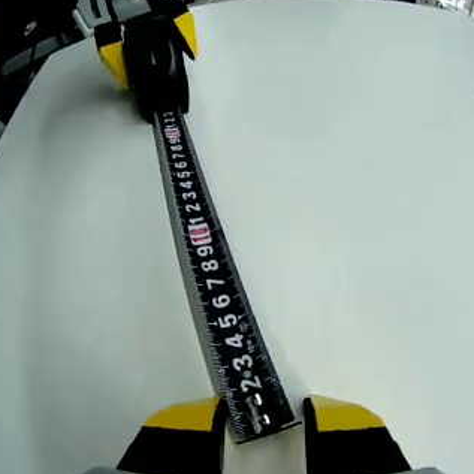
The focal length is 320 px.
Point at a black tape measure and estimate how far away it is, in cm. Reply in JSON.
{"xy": [247, 383], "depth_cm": 12.1}
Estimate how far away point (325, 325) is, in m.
0.147
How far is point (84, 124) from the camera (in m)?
0.256
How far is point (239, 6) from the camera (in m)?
0.457
